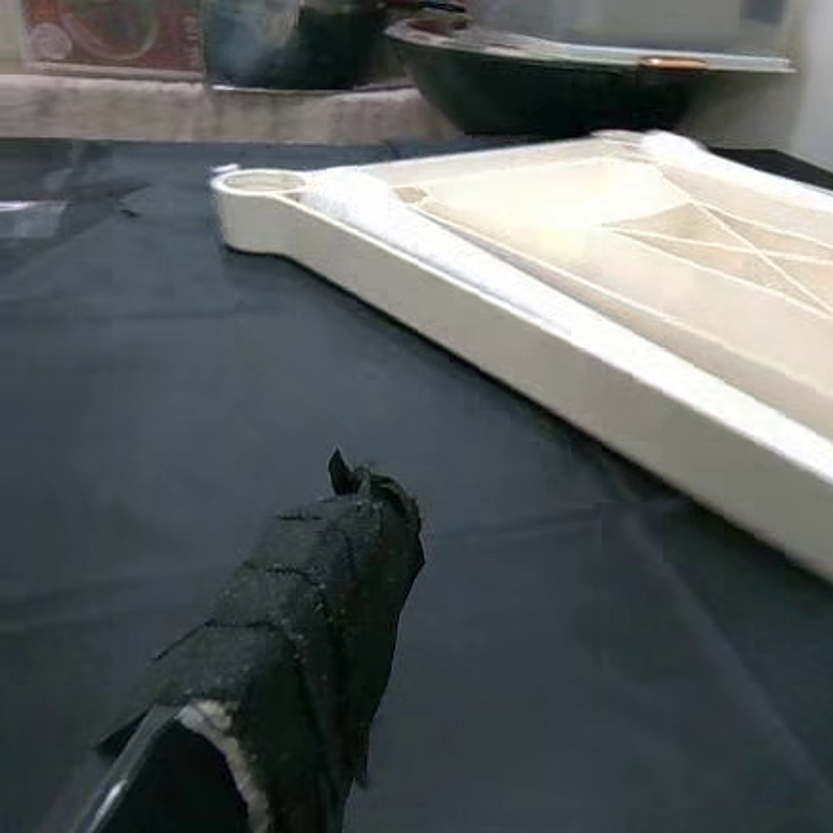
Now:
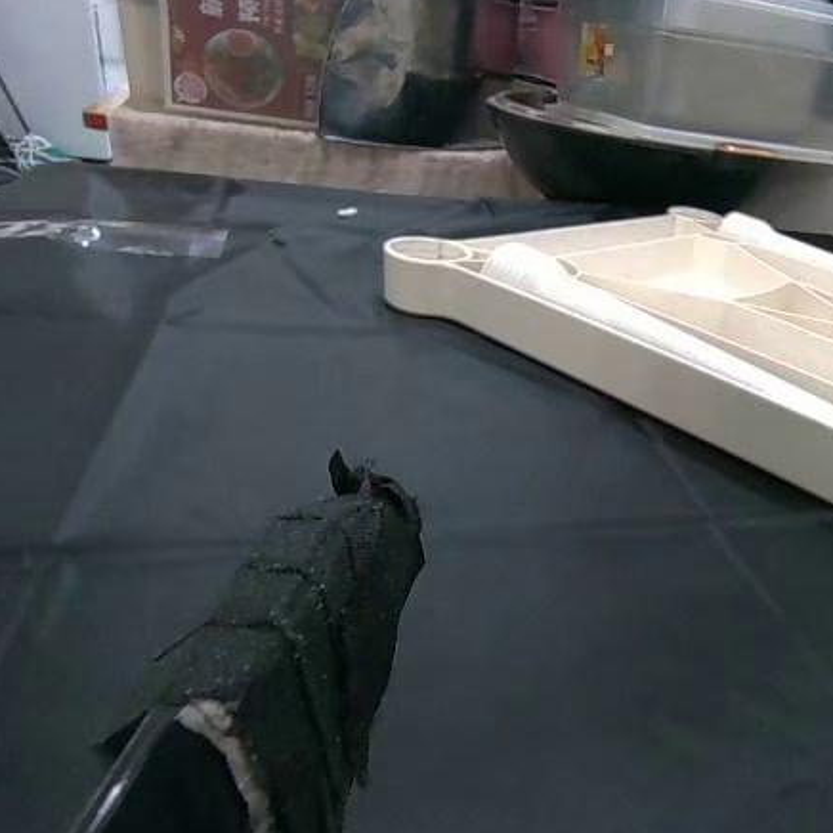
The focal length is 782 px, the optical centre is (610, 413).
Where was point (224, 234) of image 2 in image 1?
[62, 205]
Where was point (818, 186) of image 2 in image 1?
[757, 97]
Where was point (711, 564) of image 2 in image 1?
[617, 561]
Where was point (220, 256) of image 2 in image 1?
[56, 234]
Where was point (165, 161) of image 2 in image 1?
[33, 128]
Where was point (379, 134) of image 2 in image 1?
[276, 80]
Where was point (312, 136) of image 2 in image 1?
[199, 87]
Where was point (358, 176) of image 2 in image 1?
[258, 129]
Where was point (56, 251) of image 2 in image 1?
out of view
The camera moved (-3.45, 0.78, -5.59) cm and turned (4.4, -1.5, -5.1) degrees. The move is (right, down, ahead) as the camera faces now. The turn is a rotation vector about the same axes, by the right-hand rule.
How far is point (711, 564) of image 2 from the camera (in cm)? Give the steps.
Same point in image 1: (617, 561)
Lens distortion: small
Corrected for the turn = (617, 561) rotated by (-4.4, 1.5, 5.1) degrees = (622, 625)
Shift in x = 622 - 711 = -89 px
Pixels from centre = 622 - 610 = 12 px
Depth = (focal length * move right - pixels from centre * move ahead) / shift = (782 * (-3.45) - 12 * (-5.59)) / (-89) = (-2697.9 - (-67.08)) / (-89) = -2630.82 / (-89) = 29.6 cm
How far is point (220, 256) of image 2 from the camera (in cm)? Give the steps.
Same point in image 1: (56, 234)
Lens distortion: small
Corrected for the turn = (56, 234) rotated by (-4.4, 1.5, 5.1) degrees = (110, 253)
Shift in x = 110 - 220 = -110 px
Pixels from centre = 110 - 610 = -500 px
Depth = (focal length * move right - pixels from centre * move ahead) / shift = (782 * (-3.45) - (-500) * (-5.59)) / (-110) = (-2697.9 - 2795) / (-110) = -5492.9 / (-110) = 49.9 cm
